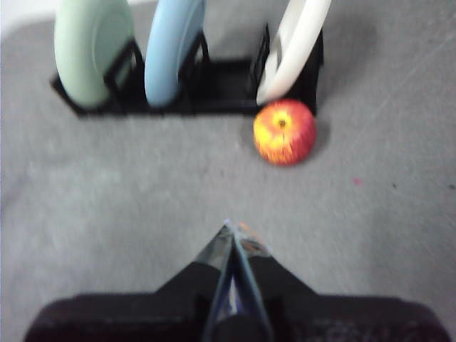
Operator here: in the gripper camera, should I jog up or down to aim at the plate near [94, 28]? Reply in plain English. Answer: Needs to go up.
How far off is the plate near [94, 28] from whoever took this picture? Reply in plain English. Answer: It's about 40.4 cm away.
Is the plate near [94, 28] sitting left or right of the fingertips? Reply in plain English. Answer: It's left for the plate near [94, 28].
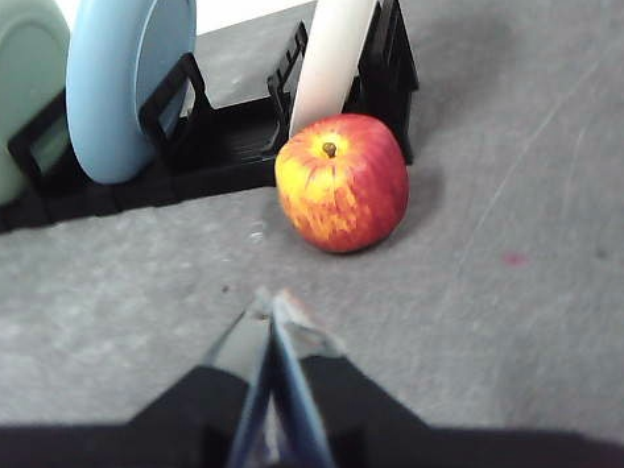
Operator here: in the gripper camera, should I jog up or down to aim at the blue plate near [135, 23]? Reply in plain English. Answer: Needs to go up.
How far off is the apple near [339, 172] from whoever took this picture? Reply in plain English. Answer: It's about 29.5 cm away.
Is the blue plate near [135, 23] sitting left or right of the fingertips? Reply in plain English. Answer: It's left for the blue plate near [135, 23].
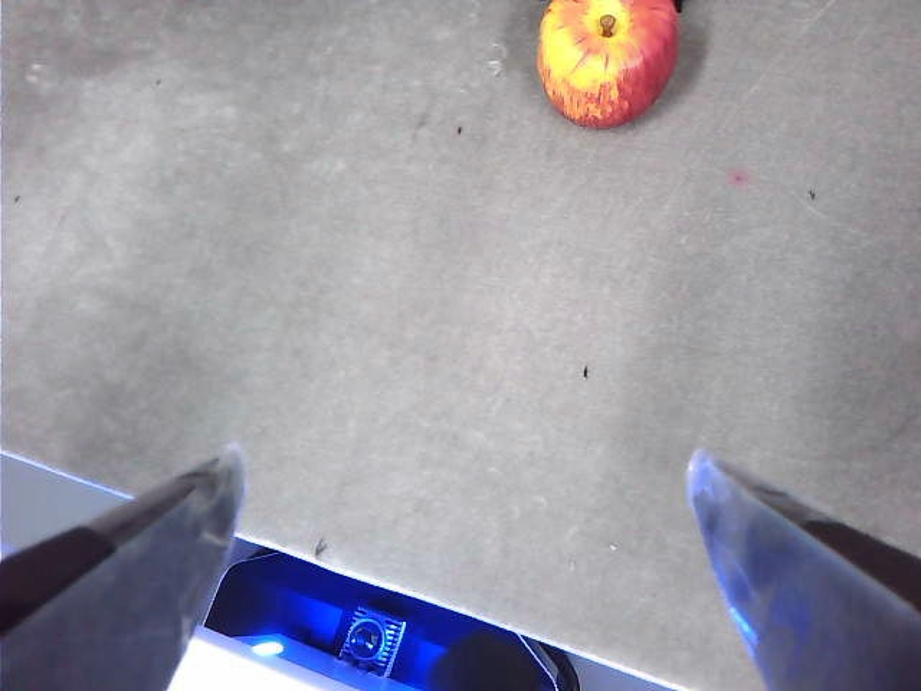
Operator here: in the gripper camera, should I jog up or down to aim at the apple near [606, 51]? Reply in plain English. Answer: Needs to go up.
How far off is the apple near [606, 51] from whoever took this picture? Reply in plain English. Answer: It's about 31.2 cm away.
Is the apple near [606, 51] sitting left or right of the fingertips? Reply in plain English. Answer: It's right for the apple near [606, 51].
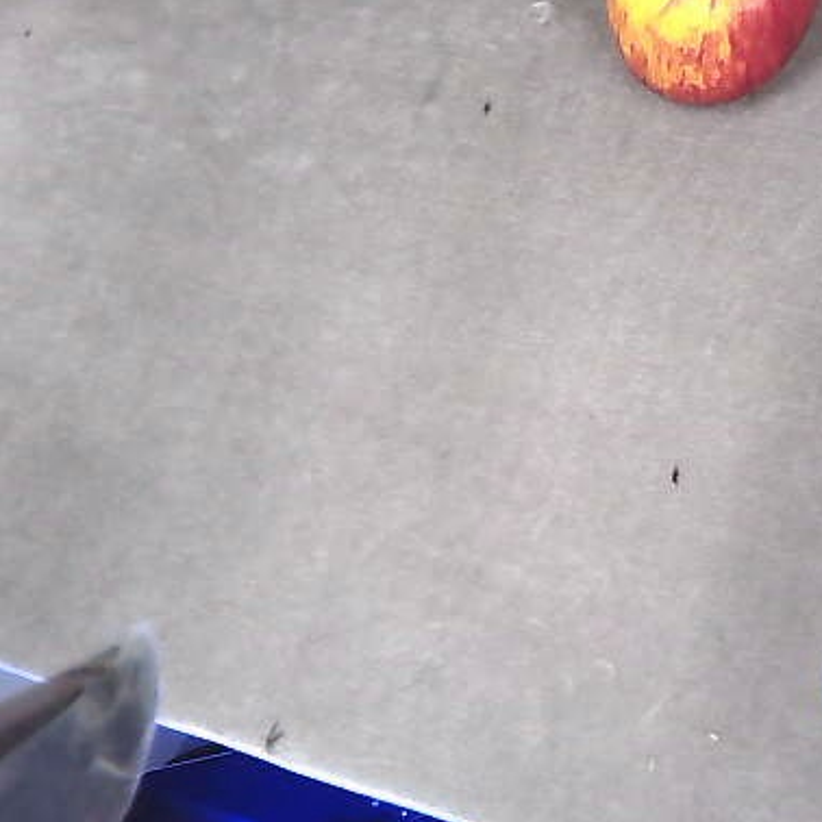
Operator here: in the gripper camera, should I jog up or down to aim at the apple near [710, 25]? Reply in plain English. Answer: Needs to go up.
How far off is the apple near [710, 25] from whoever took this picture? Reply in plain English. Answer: It's about 31.2 cm away.
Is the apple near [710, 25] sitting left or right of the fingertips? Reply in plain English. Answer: It's right for the apple near [710, 25].
